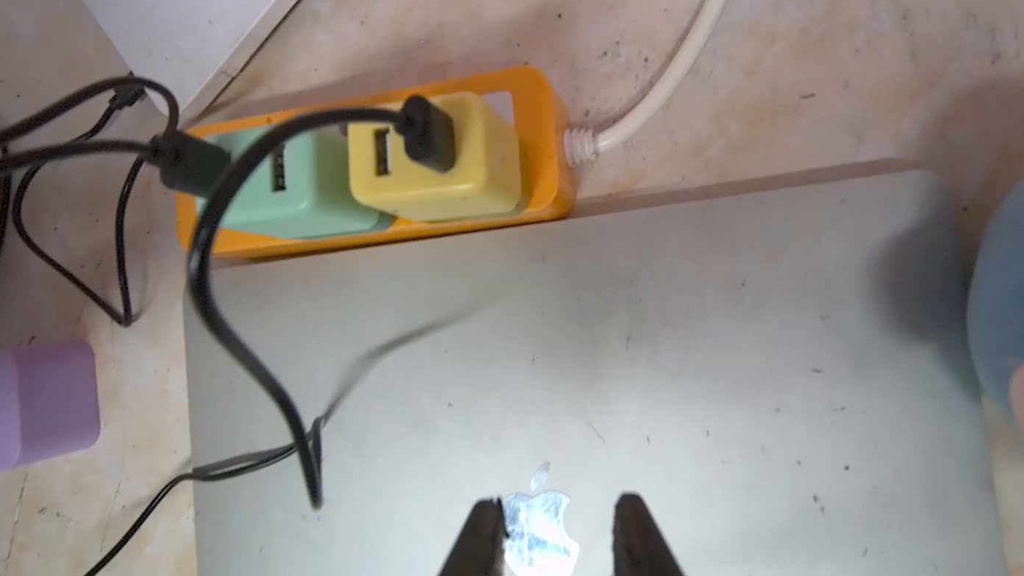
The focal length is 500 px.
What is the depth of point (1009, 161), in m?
0.174
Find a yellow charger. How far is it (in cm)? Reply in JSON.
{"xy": [478, 171], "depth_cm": 13.1}
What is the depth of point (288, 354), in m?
0.208
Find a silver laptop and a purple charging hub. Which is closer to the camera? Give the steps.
Silver laptop: pixel (604, 323), depth ≈ 18.2 cm
Purple charging hub: pixel (22, 408), depth ≈ 21.6 cm
Compare the depths: 18.2 < 21.6
Closer to the camera: silver laptop
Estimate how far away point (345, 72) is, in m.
0.227
